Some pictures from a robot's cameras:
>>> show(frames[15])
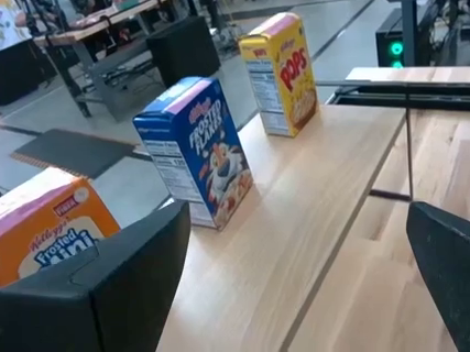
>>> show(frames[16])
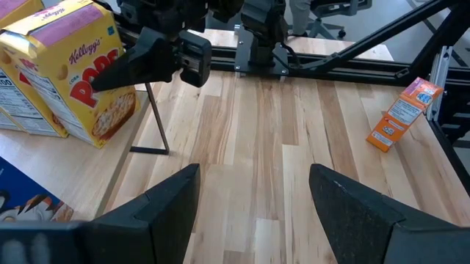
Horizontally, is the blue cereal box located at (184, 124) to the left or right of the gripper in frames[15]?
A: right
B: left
B: left

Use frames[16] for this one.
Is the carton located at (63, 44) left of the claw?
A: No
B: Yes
B: Yes

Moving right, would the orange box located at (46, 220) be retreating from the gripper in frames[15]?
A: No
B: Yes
A: No

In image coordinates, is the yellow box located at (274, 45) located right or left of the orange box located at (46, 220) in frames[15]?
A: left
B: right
B: right

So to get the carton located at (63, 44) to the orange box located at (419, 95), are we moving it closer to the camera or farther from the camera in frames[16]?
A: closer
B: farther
B: farther

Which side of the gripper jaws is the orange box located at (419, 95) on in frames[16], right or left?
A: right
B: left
A: right

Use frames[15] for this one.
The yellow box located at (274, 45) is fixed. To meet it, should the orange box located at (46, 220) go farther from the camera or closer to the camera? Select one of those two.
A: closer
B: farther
B: farther

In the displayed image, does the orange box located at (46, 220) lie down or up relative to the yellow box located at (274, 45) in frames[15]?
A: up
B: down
B: down

